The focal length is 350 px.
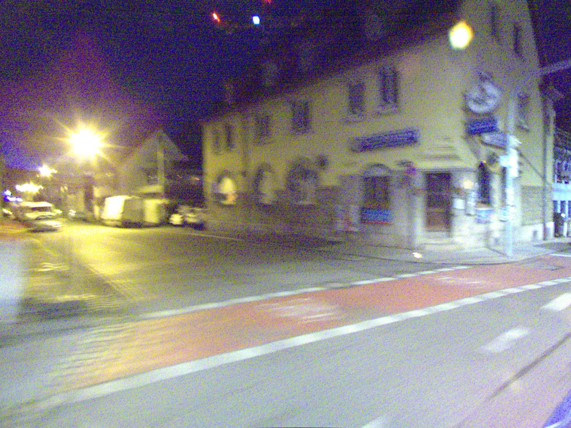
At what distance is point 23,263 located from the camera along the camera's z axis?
10895 mm

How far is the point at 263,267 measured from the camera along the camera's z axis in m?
9.21

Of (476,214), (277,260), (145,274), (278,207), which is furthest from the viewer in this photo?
(278,207)

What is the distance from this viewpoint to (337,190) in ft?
49.2

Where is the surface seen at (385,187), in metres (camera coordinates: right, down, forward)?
(3.82, -0.99, 13.26)

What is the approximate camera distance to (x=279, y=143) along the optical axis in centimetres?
1810

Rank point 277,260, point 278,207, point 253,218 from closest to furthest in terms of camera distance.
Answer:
point 277,260 < point 278,207 < point 253,218

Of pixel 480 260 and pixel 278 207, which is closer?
pixel 480 260

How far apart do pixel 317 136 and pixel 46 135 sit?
1027 cm

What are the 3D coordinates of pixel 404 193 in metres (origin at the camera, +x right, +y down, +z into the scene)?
(4.22, -0.71, 12.38)

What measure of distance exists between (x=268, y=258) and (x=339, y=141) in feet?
21.2

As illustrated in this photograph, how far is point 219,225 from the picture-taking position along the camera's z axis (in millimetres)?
23564

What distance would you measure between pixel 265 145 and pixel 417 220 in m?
9.71

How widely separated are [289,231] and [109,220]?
21.3 metres

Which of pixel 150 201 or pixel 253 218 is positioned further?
pixel 150 201

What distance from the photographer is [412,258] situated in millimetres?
10332

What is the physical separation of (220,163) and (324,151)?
9757 millimetres

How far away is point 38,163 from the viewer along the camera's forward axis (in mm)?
8463

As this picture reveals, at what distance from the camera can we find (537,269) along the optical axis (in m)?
8.77

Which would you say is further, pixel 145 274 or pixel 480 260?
pixel 480 260

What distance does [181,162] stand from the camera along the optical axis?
47.8 m

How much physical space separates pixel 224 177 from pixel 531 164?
56.2 ft

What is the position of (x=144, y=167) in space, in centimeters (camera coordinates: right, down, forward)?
(-1820, -578, 4660)
